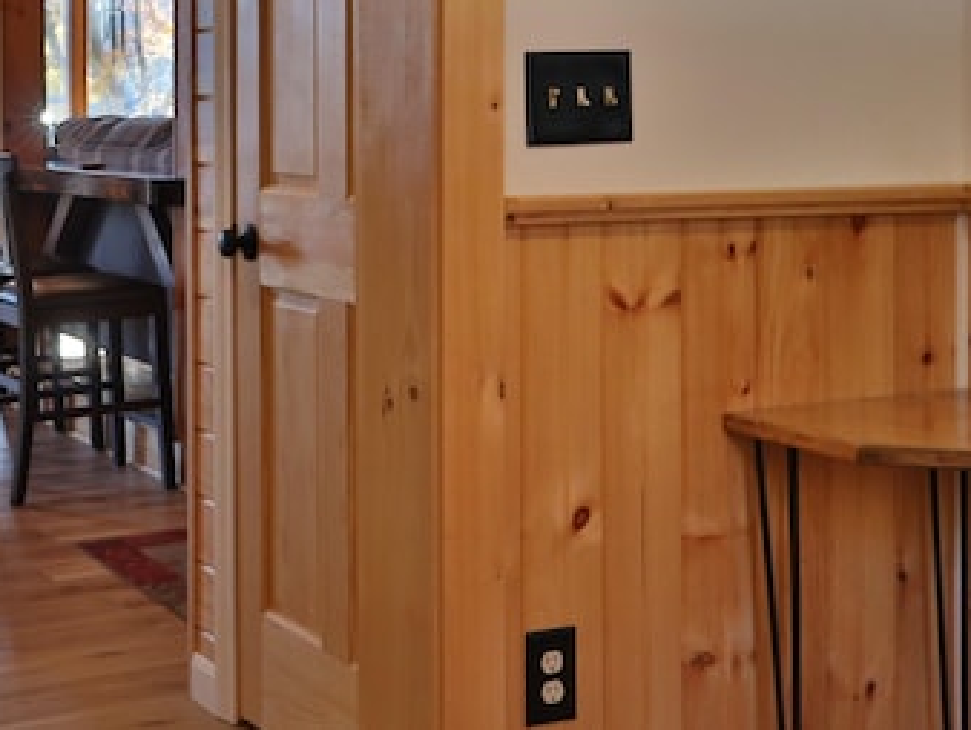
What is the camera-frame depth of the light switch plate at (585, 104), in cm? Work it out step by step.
Opposite edges: (523, 98), (632, 98)
Physical span across the view ≈ 15.3 cm
Apparent span = 632 − 523 = 109 px
Focal length ≈ 1710 px
Distance = focal length × physical span / apparent span = 1710 × 15.3 / 109 = 240.0 cm
